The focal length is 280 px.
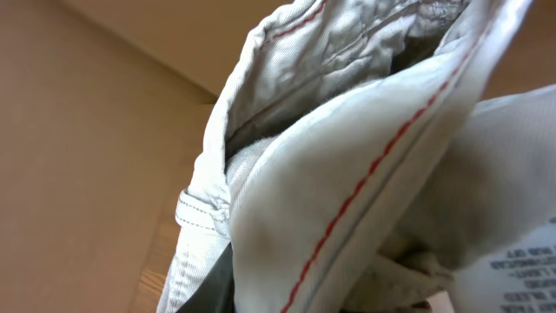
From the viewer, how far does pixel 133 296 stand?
567 millimetres

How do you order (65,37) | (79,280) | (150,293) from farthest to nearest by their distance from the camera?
(150,293), (79,280), (65,37)

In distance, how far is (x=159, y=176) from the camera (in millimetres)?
597

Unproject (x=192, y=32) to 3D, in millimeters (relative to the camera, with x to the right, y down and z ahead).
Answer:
(-125, -180, 403)

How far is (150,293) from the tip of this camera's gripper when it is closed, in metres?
0.570

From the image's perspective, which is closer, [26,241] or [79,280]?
[26,241]

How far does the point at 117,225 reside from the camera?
1.740 feet

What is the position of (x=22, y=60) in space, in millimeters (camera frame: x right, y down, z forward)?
(-368, -139, 400)

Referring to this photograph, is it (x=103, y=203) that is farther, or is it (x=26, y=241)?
(x=103, y=203)

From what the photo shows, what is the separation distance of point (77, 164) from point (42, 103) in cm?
10.5

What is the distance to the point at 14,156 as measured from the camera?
0.399 m

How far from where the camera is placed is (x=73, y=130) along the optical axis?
45.5 centimetres

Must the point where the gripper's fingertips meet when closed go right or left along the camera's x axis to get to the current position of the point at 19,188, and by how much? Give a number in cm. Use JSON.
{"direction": "left", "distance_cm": 37.7}

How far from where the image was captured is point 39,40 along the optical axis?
41.2 centimetres

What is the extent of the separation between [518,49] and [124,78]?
0.576m

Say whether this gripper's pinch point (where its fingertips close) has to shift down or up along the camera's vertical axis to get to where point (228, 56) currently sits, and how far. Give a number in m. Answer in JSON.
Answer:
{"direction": "up", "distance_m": 0.192}

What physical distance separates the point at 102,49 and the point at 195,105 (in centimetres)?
22.1

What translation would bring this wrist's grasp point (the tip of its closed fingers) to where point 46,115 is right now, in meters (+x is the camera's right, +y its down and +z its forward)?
(-0.354, -0.098, 0.329)

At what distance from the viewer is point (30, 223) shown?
41.9cm

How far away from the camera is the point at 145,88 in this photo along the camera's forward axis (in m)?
0.552

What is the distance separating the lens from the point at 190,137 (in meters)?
0.639

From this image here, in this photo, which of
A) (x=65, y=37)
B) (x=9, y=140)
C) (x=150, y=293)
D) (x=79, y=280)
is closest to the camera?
(x=9, y=140)

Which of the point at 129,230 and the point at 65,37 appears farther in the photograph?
the point at 129,230

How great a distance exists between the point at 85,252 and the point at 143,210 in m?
0.120

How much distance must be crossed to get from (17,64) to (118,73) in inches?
5.37

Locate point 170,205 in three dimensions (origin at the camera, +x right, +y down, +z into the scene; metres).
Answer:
(-0.232, 0.102, 0.600)

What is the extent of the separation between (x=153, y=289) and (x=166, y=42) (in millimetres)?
459
